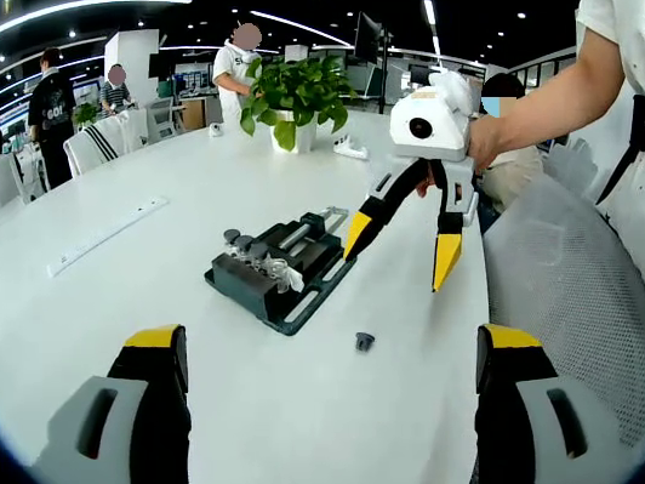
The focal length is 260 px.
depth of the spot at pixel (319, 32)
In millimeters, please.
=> approximately 4384 millimeters
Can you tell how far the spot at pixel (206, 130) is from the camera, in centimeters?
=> approximately 105.0 centimeters
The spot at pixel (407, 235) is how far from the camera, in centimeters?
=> approximately 38.6 centimeters
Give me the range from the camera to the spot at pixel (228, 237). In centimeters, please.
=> approximately 25.6 centimeters
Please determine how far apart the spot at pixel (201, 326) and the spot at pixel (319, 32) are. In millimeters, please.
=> approximately 6401 millimeters
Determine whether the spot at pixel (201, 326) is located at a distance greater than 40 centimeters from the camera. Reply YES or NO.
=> NO
